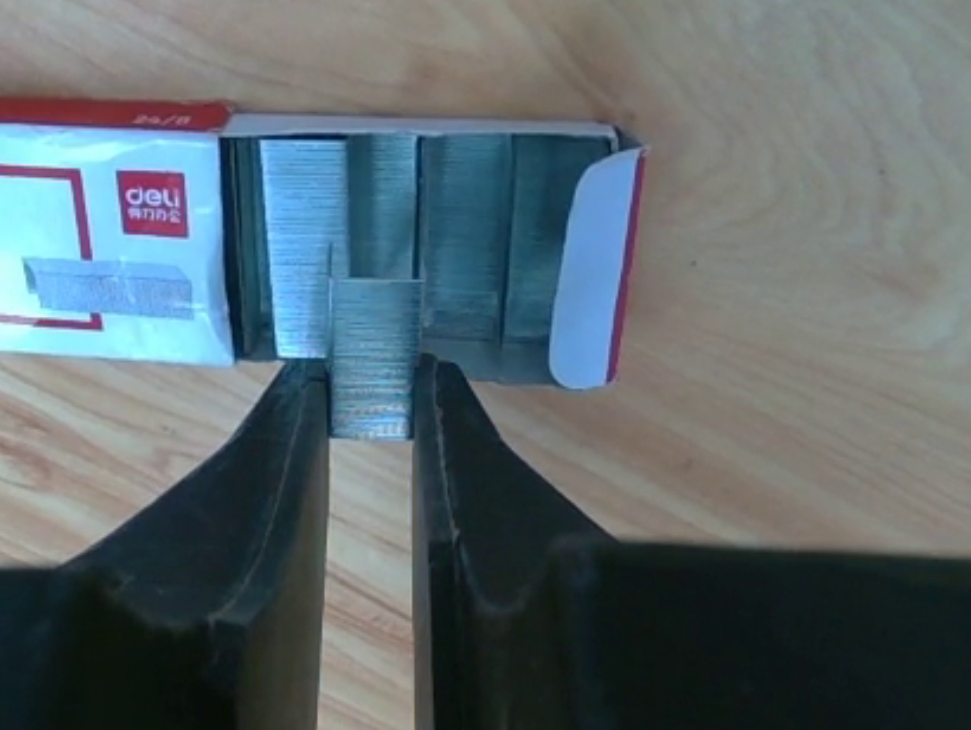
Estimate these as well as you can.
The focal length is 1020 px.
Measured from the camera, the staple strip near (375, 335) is 14.5 cm away.
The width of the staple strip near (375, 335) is 1.3 cm.
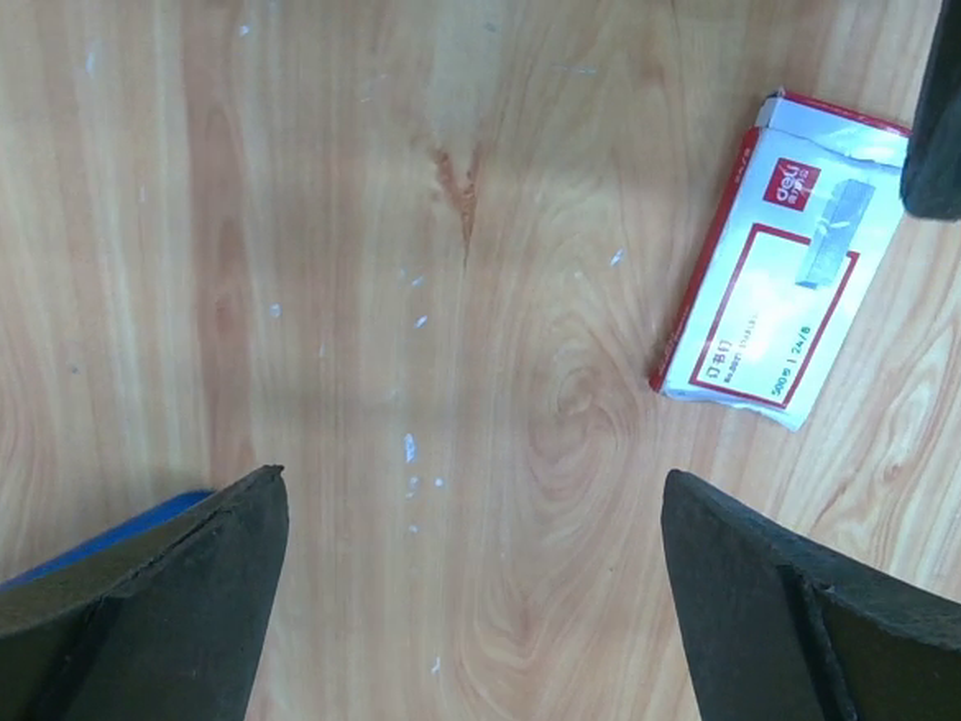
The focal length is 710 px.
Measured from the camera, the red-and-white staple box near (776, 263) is 17.0 cm away.
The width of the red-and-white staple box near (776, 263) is 4.0 cm.
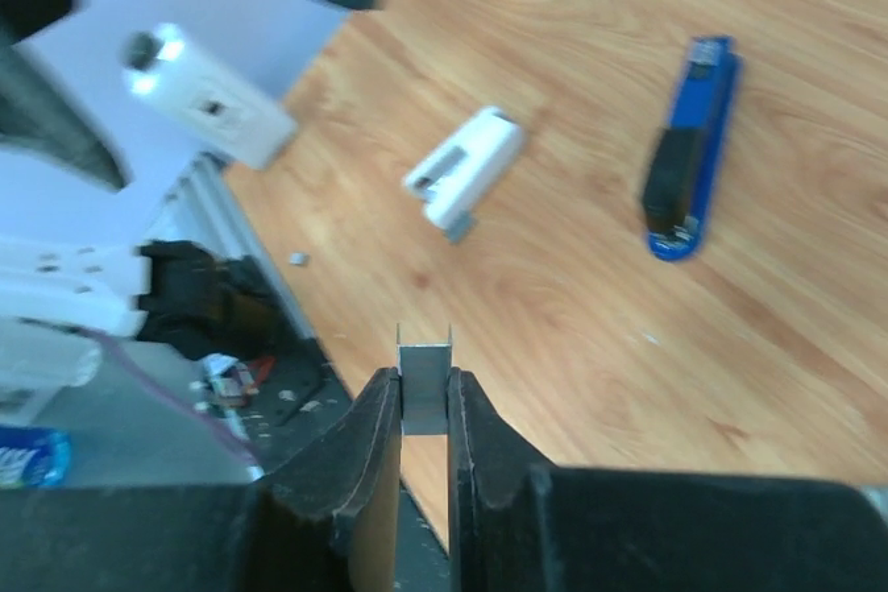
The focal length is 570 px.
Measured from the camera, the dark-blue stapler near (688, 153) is 34.2 cm away.
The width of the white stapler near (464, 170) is 5.6 cm.
